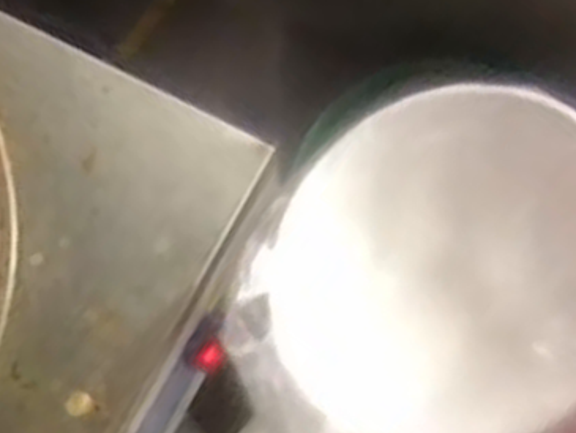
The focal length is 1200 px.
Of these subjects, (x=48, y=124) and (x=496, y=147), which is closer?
(x=496, y=147)

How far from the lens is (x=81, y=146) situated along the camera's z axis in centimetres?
77.3

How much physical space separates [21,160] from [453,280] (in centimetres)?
32.8

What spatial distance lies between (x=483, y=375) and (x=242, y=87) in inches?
36.10

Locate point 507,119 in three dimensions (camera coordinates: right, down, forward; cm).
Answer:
(9.8, -4.3, 53.4)

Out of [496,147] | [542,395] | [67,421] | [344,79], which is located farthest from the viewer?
[344,79]

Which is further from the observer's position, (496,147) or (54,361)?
(54,361)

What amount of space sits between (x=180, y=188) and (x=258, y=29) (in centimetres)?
61.0

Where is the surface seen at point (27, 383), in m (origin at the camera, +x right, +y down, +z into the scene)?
(-0.159, 0.102, 0.742)

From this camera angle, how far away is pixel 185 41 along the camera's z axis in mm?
1404

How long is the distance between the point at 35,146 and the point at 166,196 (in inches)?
3.65

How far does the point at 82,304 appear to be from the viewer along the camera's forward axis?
75.6 centimetres

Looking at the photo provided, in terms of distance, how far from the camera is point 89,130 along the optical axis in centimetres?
77.6

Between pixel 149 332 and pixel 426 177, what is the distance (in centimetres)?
25.2

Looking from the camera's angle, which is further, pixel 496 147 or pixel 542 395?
pixel 496 147

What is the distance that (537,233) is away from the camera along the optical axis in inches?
21.08

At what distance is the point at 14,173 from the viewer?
2.526 ft

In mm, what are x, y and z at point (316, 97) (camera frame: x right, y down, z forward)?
(33, -137, 1386)

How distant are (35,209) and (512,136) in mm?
349

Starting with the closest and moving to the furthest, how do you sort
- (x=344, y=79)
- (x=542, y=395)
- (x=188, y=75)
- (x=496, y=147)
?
(x=542, y=395) < (x=496, y=147) < (x=344, y=79) < (x=188, y=75)

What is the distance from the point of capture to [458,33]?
117.2 centimetres

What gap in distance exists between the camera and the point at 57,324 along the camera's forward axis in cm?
75.2

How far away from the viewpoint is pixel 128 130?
77.2 cm
